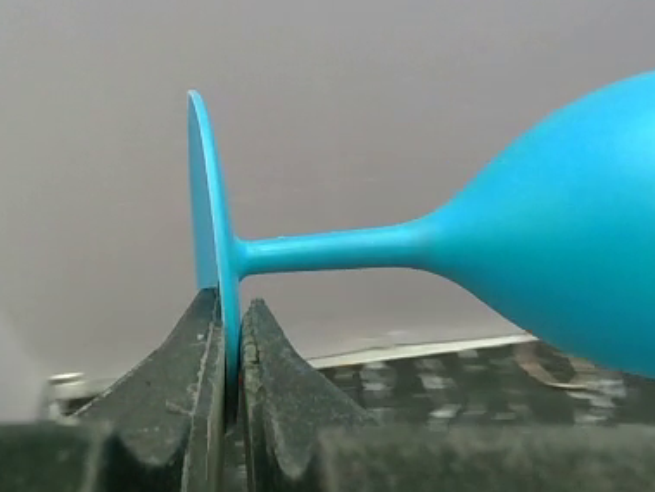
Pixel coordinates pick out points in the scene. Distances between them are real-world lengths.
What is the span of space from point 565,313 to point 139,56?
0.479 metres

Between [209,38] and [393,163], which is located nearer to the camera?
[209,38]

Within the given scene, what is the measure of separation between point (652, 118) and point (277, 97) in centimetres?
47.7

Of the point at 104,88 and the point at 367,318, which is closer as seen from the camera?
the point at 104,88

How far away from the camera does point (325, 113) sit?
61.5 centimetres

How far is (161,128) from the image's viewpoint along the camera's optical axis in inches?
23.57

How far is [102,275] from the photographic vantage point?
712mm

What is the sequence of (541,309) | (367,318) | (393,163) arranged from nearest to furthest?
(541,309), (393,163), (367,318)

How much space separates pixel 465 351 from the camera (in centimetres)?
80.5

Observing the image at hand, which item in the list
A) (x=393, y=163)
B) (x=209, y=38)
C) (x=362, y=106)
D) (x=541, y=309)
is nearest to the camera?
(x=541, y=309)

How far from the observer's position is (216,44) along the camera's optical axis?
1.816ft

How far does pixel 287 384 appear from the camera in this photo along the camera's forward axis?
93mm

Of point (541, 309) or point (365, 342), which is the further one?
point (365, 342)

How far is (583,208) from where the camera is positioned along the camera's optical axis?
0.143 m

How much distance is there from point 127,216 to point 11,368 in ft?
0.866

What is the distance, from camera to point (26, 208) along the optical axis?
0.634m

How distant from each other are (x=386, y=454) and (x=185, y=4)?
544mm

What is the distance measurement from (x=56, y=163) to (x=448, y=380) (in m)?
0.479

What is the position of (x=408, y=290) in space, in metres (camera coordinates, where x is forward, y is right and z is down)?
(0.782, 0.089, 0.050)

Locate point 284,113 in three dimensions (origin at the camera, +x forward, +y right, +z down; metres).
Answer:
(0.608, -0.040, -0.120)

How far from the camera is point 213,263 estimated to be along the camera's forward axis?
137mm

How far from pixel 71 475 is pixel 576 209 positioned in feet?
0.424

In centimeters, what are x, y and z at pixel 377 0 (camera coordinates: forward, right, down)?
(55.2, 4.0, -19.9)
